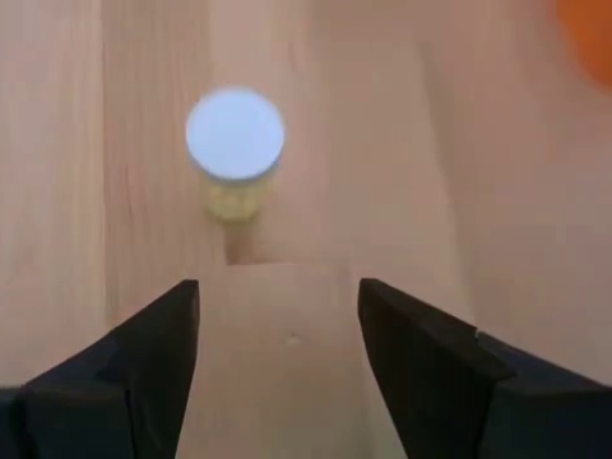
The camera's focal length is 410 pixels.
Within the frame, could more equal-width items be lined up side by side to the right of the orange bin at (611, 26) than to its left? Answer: no
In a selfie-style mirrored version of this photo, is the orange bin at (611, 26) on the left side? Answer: yes
